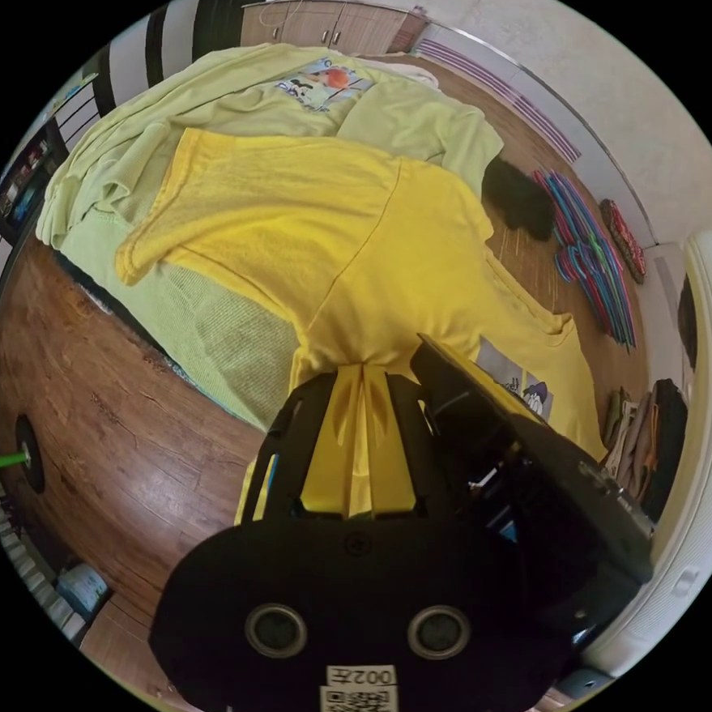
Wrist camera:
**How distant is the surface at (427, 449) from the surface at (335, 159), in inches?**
roughly 10 in

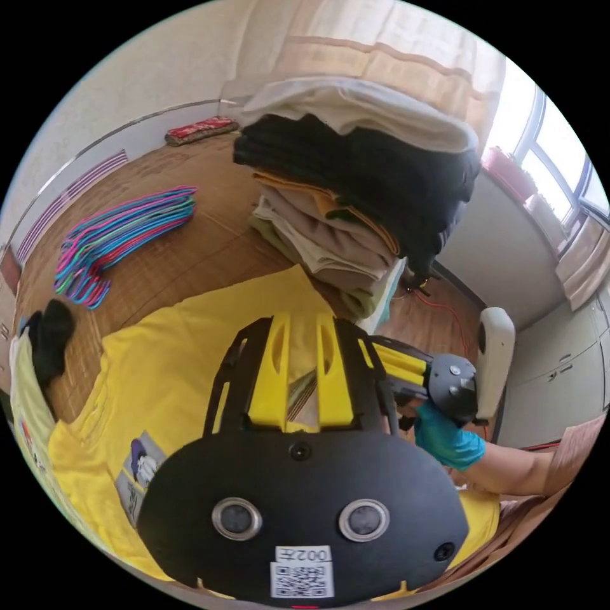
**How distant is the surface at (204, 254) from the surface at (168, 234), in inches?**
roughly 7 in

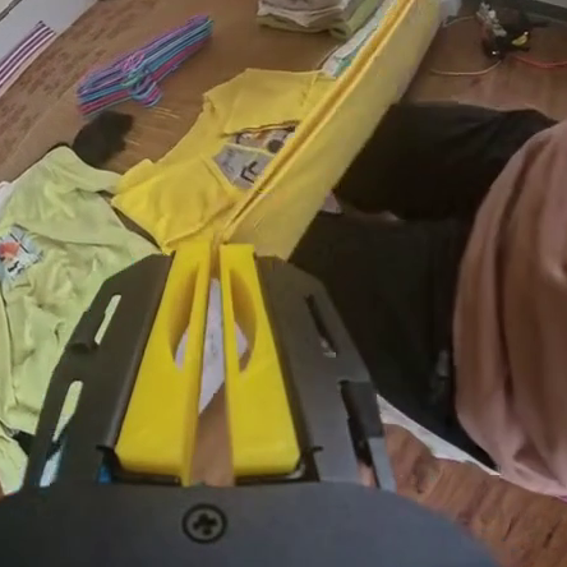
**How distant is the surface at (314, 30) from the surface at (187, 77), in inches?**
roughly 15 in

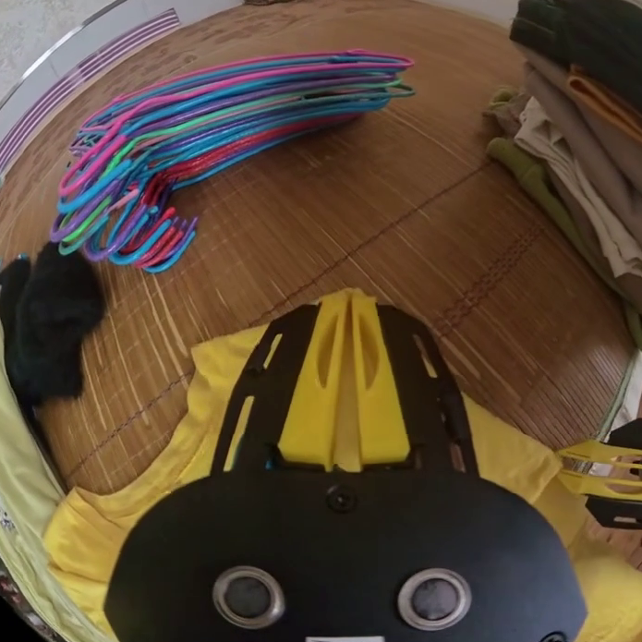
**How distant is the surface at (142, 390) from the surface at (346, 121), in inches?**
roughly 17 in

